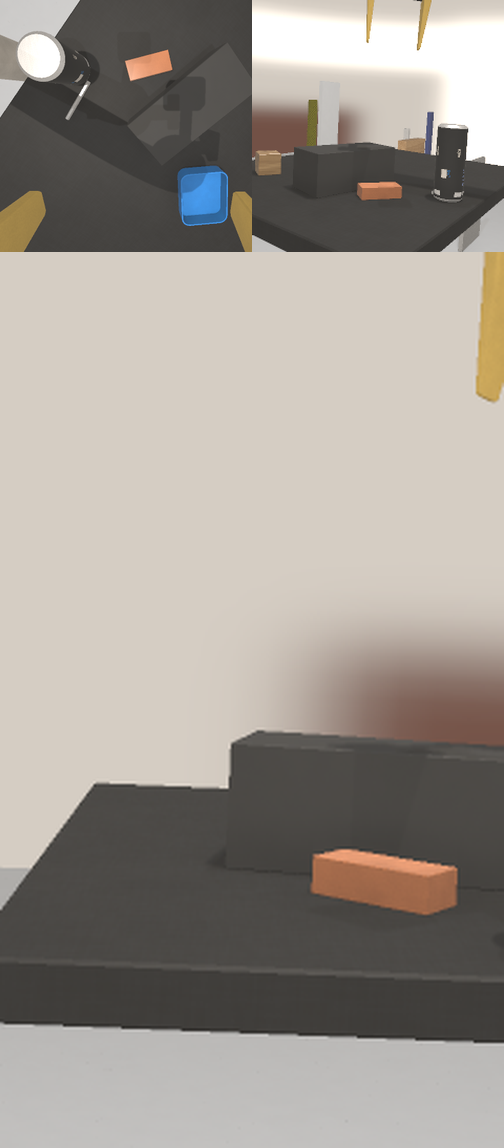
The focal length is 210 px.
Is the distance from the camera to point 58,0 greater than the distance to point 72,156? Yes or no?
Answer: yes
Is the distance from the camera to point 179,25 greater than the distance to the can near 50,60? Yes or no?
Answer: yes
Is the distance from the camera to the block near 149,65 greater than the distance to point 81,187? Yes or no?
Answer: no
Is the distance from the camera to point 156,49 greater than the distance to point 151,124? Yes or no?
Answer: yes
